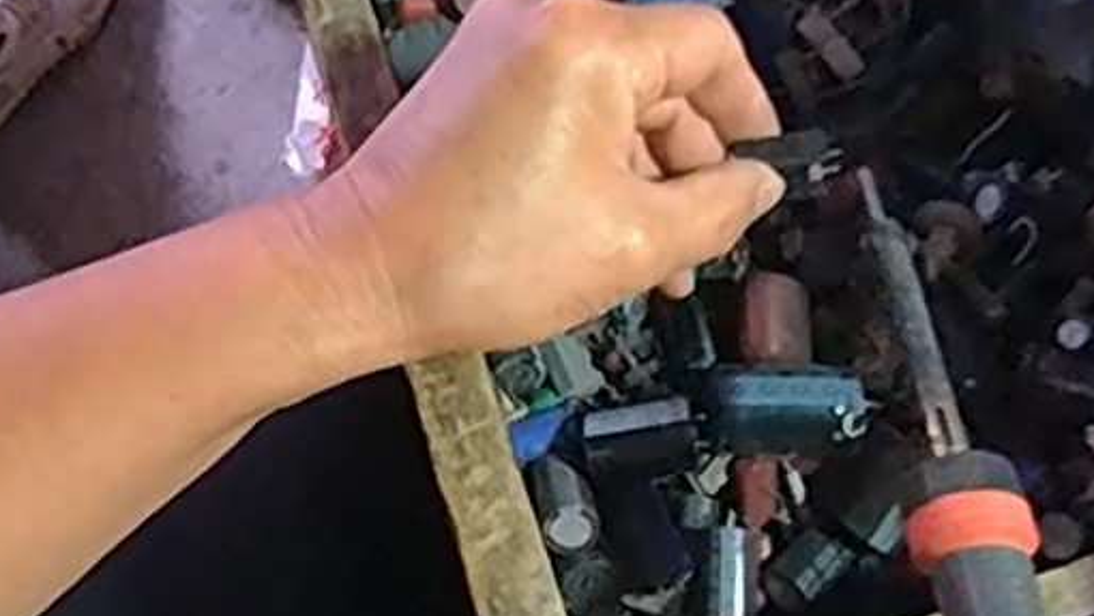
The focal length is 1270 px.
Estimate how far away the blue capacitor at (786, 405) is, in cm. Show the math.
Endpoints: (701, 403), (871, 405)
True span ≈ 4.9 cm
Apparent span = √((871 − 701)² + (405 − 403)²) = 170 px
Distance from the camera = focal length × true span / apparent span = 1270 × 4.9 / 170 = 36.6 cm
